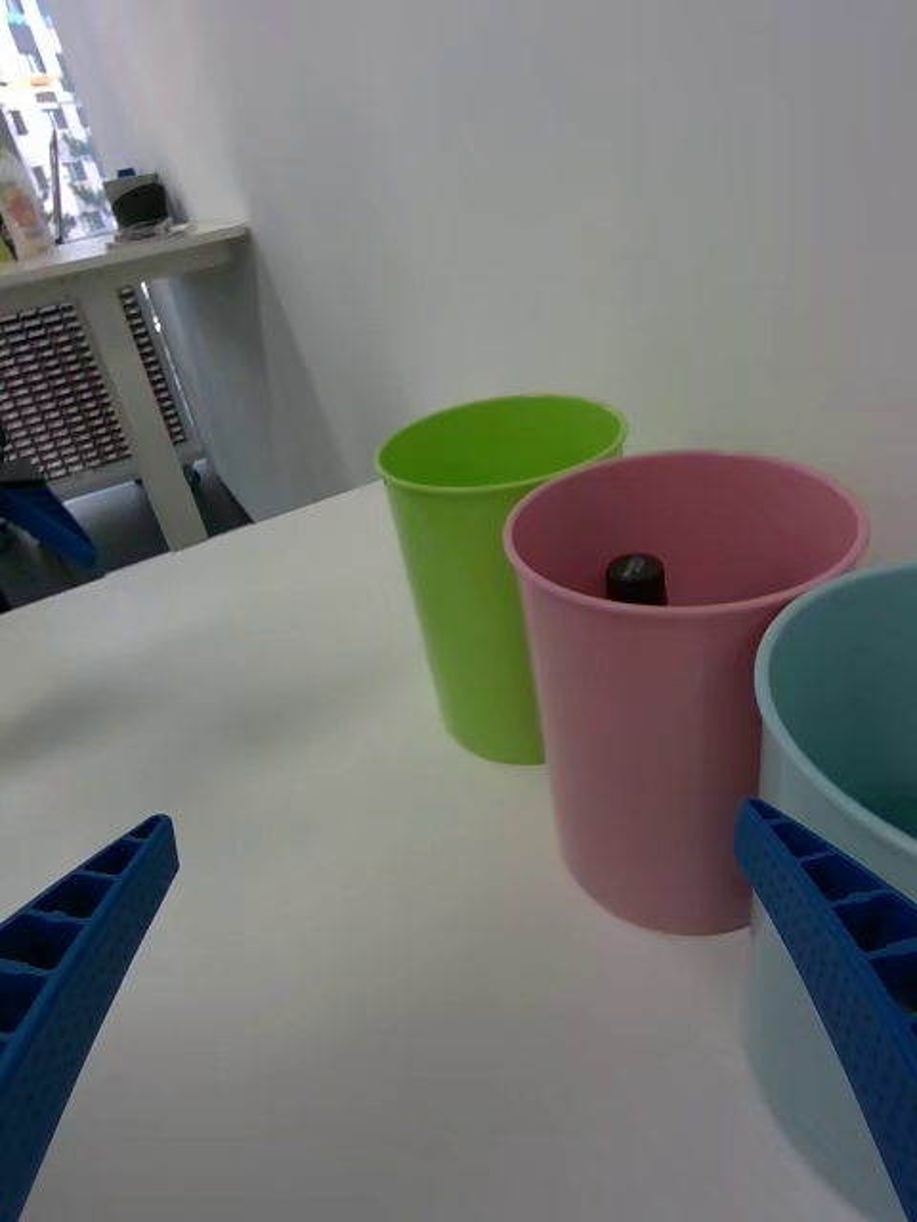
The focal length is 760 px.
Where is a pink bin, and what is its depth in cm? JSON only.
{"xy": [660, 764], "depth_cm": 35.8}
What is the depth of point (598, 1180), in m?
0.34
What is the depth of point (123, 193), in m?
1.52
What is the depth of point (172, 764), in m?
0.64
